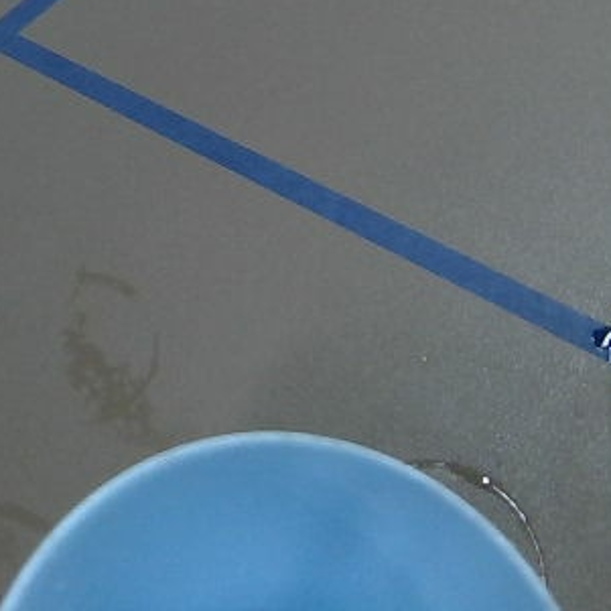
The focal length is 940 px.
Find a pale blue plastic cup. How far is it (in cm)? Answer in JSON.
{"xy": [252, 577], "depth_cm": 16.1}
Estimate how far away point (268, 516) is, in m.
0.15
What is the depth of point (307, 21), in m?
0.31
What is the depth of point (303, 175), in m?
0.27
